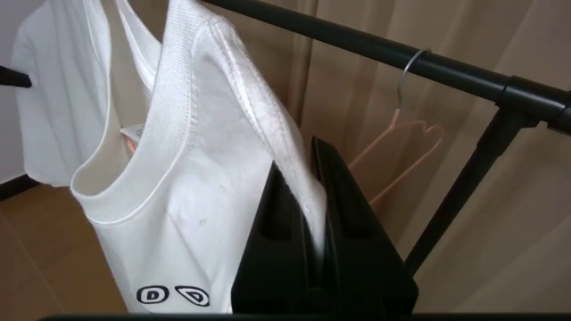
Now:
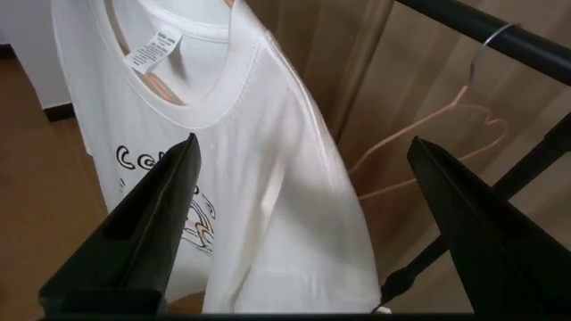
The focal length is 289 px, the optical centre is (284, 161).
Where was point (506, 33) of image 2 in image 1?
[420, 59]
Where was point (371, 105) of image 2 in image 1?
[317, 127]
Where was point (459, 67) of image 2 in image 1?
[387, 80]
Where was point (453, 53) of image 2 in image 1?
[379, 68]
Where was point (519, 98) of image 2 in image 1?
[446, 99]
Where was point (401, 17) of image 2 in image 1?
[325, 43]
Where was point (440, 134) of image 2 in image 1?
[386, 143]
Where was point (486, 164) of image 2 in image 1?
[433, 163]
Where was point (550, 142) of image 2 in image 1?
[482, 149]
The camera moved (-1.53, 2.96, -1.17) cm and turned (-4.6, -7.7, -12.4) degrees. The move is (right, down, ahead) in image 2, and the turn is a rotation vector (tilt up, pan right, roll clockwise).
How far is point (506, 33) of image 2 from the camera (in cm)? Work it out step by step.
Same point in image 1: (420, 59)
Lens distortion: small
Without the rotation = (420, 59) rotated by (4.6, 7.7, 12.4) degrees = (500, 63)
Parallax in y = 63 − 33 = 30 px
Pixels from centre = 63 − 161 = -98 px
Depth = (focal length × move down − pixels from centre × move ahead) / parallax = (289 × 2.96 − (-98) × (-1.17)) / 30 = (855.44 − 114.66) / 30 = 740.78 / 30 = 24.7 cm
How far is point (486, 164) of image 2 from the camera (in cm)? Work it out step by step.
Same point in image 1: (433, 163)
Lens distortion: small
Without the rotation = (433, 163) rotated by (4.6, 7.7, 12.4) degrees = (484, 178)
Parallax in y = 178 − 164 = 14 px
Pixels from centre = 178 − 161 = 17 px
Depth = (focal length × move down − pixels from centre × move ahead) / parallax = (289 × 2.96 − 17 × (-1.17)) / 14 = (855.44 − (-19.89)) / 14 = 875.33 / 14 = 62.5 cm
